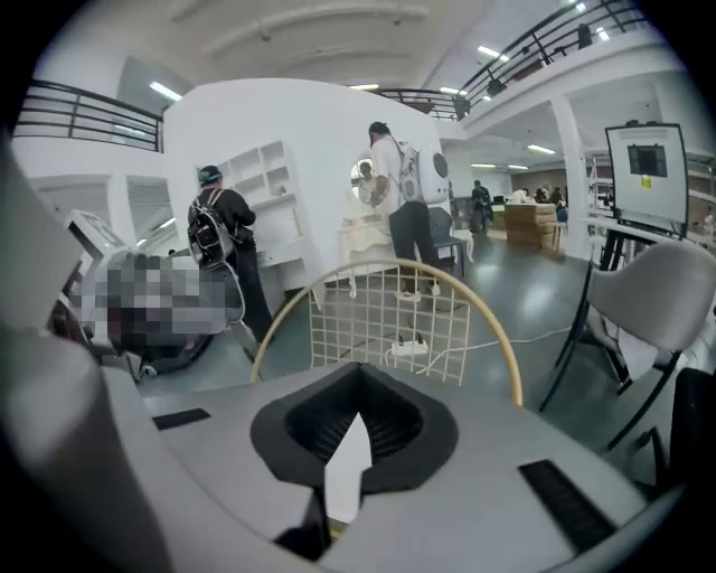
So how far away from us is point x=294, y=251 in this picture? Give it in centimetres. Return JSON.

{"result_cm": 154.3}

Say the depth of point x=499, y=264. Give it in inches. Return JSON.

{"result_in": 73.2}

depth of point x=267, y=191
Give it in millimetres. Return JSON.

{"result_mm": 1640}

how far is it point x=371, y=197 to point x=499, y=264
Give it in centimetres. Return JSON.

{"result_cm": 187.5}

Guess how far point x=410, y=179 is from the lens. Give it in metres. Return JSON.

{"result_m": 1.111}

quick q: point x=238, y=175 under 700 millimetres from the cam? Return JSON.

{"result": false}

